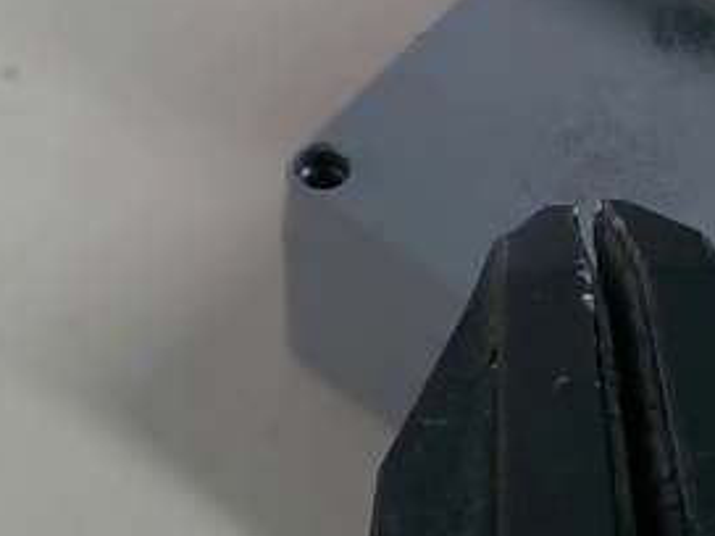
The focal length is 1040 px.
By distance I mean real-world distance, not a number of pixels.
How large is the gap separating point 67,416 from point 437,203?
0.251ft

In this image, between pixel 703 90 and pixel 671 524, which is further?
pixel 703 90

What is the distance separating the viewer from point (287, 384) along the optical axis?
0.185 metres

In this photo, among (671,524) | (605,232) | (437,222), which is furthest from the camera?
(437,222)

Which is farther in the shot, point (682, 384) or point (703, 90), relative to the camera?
point (703, 90)

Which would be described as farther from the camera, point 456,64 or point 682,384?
point 456,64

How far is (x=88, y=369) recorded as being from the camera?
0.607 ft

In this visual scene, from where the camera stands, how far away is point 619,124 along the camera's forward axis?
0.151m

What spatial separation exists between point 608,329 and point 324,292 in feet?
0.302

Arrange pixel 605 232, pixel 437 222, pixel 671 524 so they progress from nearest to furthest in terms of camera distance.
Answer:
pixel 671 524
pixel 605 232
pixel 437 222

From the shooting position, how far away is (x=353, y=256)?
150 mm

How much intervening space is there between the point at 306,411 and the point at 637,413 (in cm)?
12.0

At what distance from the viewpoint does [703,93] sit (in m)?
0.155

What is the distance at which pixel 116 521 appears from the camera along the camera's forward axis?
0.568ft

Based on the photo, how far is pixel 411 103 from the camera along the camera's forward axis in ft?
0.496

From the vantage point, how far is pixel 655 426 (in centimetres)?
6.4

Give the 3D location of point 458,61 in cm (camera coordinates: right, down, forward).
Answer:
(1.5, -3.1, 15.5)

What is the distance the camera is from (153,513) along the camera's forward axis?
6.84 inches

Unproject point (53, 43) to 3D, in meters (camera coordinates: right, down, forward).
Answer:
(-0.063, -0.047, 0.220)

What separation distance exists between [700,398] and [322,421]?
0.123 metres

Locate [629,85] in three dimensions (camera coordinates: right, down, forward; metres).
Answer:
(0.042, -0.028, 0.155)

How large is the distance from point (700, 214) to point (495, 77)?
3.7 cm
